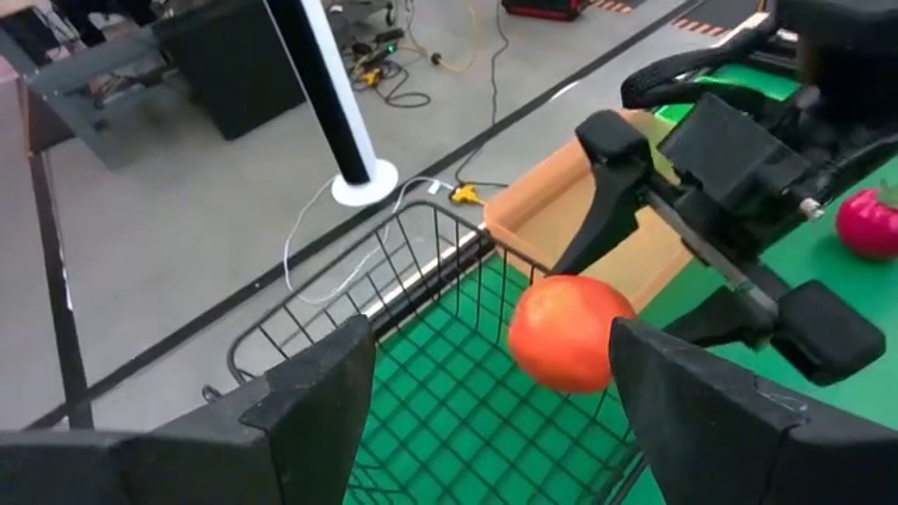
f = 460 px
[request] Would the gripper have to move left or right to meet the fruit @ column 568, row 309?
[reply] right
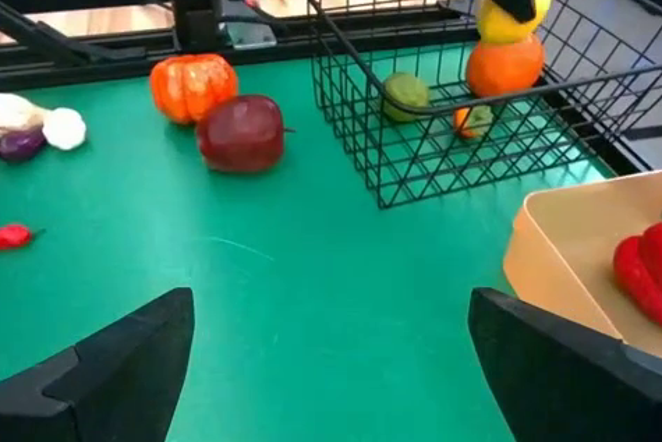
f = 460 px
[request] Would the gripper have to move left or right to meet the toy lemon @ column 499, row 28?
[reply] right
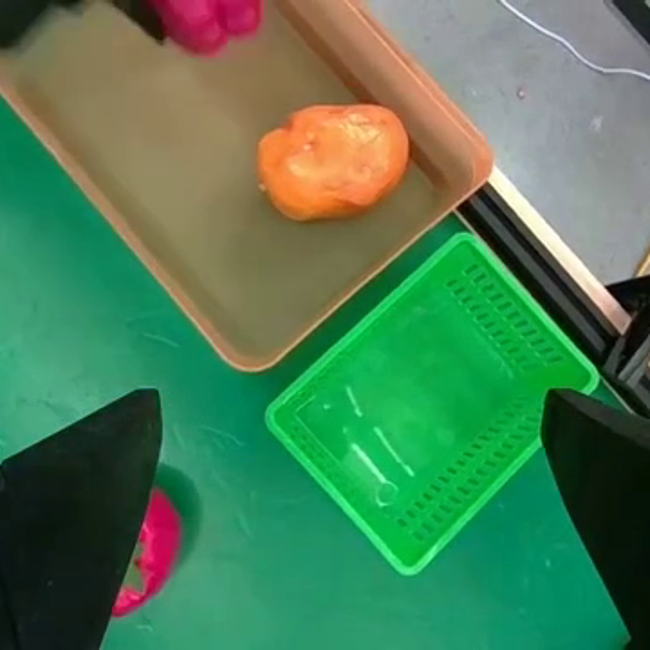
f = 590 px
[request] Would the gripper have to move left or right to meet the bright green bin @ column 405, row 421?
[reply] right
